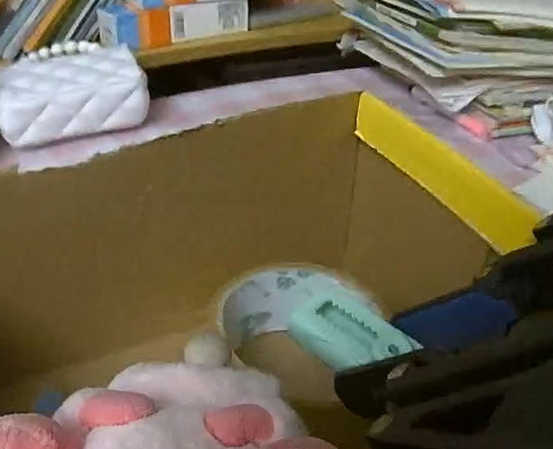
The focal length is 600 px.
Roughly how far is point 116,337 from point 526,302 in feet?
0.647

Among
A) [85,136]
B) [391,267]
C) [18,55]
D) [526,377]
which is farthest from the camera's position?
[18,55]

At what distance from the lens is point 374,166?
0.292 metres

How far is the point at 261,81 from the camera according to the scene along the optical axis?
61.0cm

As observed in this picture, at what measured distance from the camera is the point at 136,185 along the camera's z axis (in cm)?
25.1

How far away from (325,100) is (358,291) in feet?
0.296

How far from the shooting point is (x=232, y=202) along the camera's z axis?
28.1 cm

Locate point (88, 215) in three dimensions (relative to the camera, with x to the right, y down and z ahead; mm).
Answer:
(-79, -5, 246)

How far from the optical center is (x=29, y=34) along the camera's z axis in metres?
0.553

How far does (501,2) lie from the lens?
0.492 meters

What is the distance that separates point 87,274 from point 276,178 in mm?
99

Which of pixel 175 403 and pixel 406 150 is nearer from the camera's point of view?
pixel 175 403

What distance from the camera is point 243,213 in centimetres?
28.7

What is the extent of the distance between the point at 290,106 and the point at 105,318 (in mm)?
133

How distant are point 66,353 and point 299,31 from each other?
0.475 metres

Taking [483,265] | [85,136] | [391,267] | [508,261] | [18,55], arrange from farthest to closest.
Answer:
[18,55] → [85,136] → [391,267] → [483,265] → [508,261]

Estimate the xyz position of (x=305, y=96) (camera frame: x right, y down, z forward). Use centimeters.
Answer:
(3.0, -12.5, 57.9)

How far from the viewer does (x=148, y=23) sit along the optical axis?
561 mm

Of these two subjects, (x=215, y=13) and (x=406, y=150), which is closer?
(x=406, y=150)

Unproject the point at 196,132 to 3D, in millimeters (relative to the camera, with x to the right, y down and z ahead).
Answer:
(-33, -39, 254)

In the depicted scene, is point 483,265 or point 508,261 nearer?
point 508,261

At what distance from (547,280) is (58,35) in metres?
0.538

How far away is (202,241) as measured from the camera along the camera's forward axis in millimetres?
283
